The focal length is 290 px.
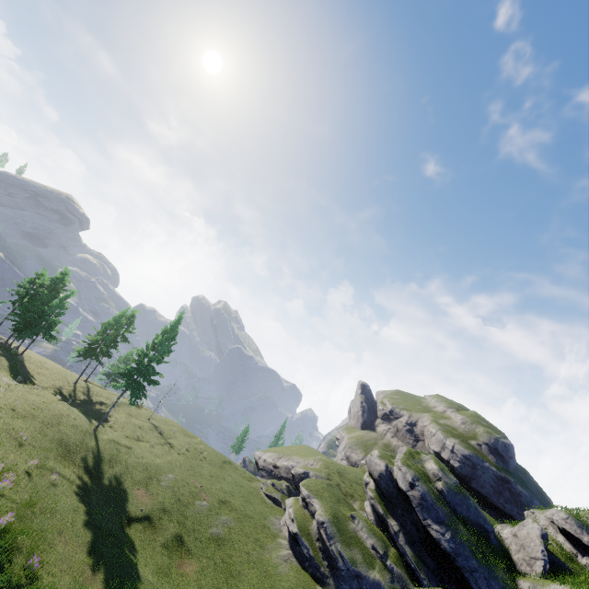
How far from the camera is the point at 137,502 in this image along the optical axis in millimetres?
26594

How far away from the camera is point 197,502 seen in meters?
31.6

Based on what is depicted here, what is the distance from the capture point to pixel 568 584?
2338 centimetres

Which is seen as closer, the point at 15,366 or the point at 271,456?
the point at 15,366

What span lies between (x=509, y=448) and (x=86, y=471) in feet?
213

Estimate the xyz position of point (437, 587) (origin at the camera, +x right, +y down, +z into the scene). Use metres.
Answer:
(13.41, 27.46, 27.59)

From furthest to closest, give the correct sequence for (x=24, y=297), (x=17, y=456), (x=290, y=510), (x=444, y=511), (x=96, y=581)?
1. (x=24, y=297)
2. (x=290, y=510)
3. (x=444, y=511)
4. (x=17, y=456)
5. (x=96, y=581)

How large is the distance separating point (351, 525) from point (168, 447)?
25366mm

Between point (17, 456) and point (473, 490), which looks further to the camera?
point (473, 490)

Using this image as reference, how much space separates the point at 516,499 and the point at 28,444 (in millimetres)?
63997

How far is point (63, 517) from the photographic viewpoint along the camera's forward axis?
65.2 feet

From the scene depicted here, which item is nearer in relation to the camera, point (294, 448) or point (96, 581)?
point (96, 581)

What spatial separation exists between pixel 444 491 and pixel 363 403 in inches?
1621

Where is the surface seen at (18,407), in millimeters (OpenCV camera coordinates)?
(-24510, 10025, 26188)

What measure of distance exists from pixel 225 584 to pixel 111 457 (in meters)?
15.6

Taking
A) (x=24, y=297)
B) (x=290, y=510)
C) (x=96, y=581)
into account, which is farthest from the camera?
(x=24, y=297)

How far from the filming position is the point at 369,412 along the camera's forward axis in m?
72.2

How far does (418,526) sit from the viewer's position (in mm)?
30969

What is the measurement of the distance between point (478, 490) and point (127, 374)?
5534 centimetres

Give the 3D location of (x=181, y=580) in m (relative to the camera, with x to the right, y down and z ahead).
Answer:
(-8.75, 22.18, 22.86)

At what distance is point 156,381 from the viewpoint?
34125mm

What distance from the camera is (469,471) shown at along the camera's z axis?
159ft

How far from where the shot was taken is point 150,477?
1214 inches
